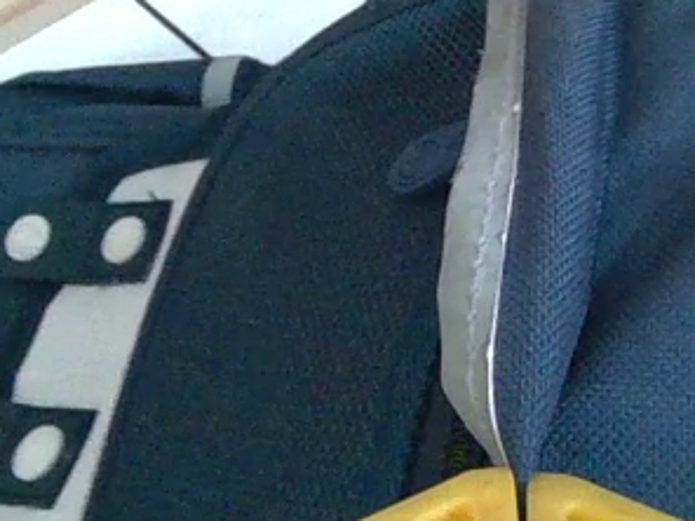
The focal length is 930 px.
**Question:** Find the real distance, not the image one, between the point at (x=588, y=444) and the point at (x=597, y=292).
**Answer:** 2.0 centimetres

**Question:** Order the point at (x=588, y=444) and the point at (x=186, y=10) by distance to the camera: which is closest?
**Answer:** The point at (x=588, y=444)

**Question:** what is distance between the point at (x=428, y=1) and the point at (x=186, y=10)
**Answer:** 35.3 centimetres

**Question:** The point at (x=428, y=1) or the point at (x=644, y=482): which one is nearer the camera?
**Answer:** The point at (x=644, y=482)

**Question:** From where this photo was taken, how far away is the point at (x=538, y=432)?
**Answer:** 10.1 centimetres

